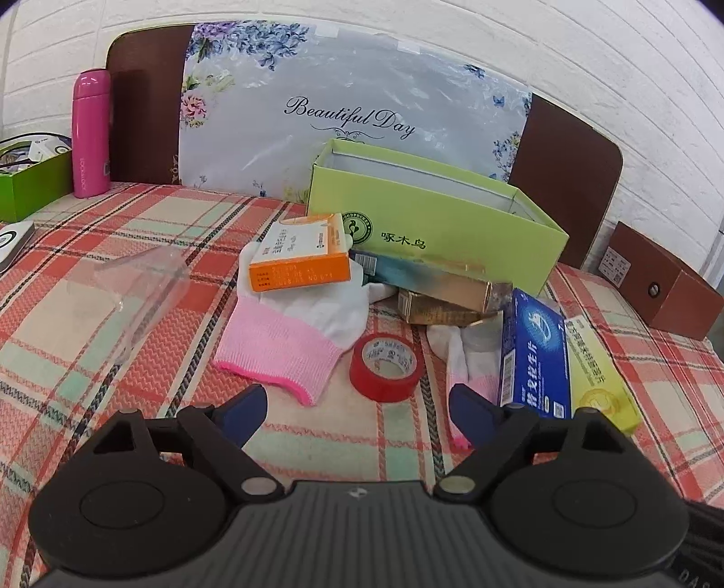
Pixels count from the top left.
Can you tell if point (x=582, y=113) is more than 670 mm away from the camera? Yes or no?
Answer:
No
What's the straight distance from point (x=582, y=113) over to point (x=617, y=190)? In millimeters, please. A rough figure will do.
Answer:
163
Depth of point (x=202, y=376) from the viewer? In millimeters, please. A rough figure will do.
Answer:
189
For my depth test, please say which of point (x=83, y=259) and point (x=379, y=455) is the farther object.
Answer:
point (x=83, y=259)
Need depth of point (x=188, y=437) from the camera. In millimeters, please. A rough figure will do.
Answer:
77
